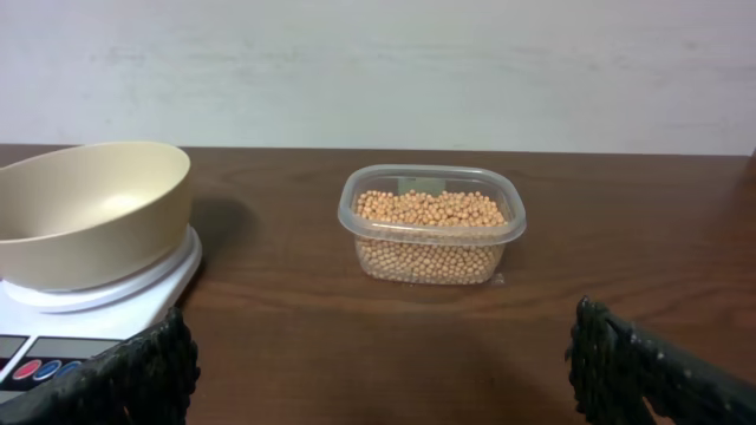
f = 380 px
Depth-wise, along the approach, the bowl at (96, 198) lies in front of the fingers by 27.0cm.
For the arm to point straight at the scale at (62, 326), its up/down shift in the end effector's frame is 12.5cm down.
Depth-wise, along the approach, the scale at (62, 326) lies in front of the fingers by 14.7cm.
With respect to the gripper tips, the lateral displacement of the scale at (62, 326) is 23.3cm left.
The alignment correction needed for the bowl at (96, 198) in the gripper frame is 27.5cm left and 7.3cm down.
